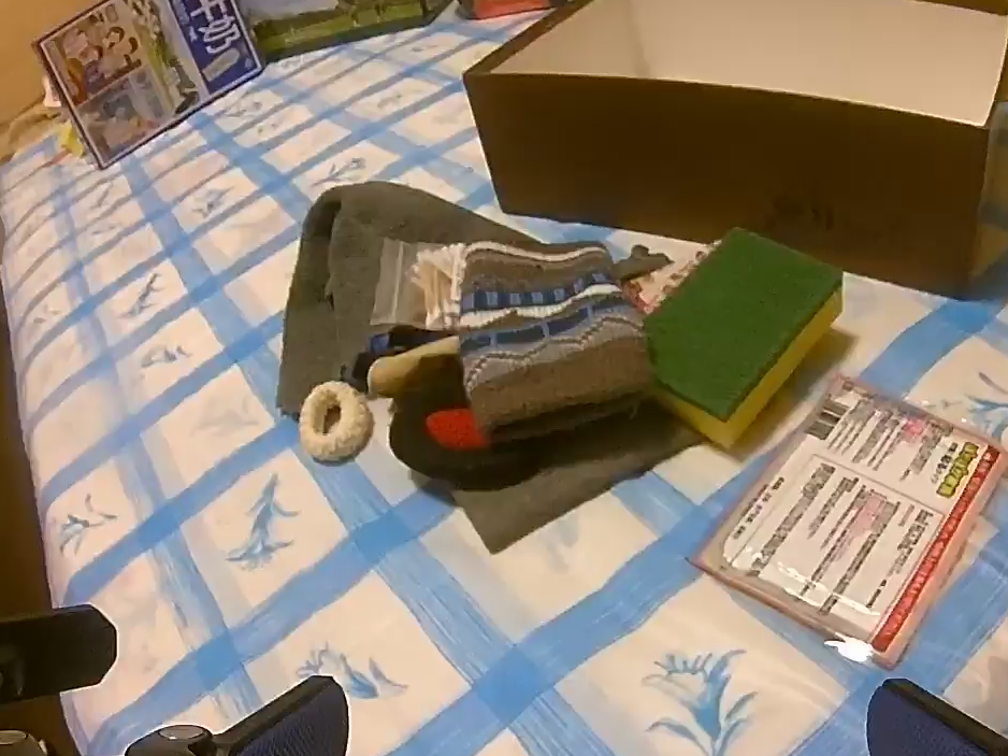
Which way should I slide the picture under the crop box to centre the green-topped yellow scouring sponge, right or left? left
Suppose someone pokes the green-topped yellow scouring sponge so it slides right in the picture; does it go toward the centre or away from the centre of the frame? away from the centre
